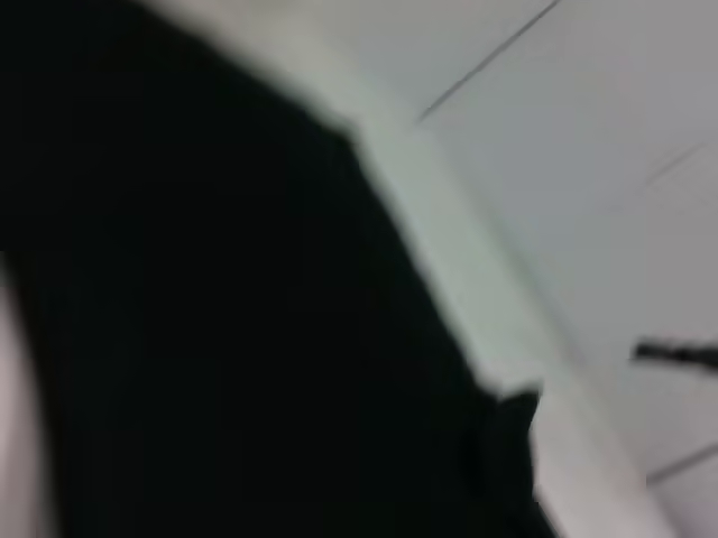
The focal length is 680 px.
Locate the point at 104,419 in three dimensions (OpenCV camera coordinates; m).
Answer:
(-0.110, 0.066, 0.308)

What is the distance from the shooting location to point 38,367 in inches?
11.88

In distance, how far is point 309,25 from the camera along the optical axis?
106.8 cm

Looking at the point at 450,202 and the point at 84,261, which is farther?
the point at 450,202

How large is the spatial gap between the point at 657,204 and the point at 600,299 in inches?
6.36

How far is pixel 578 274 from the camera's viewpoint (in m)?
1.07

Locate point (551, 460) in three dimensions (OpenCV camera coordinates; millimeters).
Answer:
(221, 207, 762)

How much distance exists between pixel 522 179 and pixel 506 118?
125mm

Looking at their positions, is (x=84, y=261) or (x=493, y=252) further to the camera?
(x=493, y=252)

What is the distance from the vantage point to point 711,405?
0.91 meters

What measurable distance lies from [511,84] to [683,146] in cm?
33.0

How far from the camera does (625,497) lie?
0.89 meters

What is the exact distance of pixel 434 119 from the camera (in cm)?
131.2

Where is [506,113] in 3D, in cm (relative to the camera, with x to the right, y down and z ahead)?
(27.4, -28.2, 121.4)

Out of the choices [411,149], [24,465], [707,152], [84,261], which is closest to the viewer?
[24,465]

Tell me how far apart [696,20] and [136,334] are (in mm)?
1006

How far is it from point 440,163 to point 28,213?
100.1 cm

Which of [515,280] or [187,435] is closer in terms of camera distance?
[187,435]

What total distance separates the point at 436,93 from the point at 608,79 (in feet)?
1.01

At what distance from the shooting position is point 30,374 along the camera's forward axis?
299 mm

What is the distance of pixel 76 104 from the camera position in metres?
0.46

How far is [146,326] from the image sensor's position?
0.37 metres

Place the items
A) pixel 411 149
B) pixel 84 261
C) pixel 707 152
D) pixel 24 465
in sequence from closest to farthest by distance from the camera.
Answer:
pixel 24 465 → pixel 84 261 → pixel 707 152 → pixel 411 149
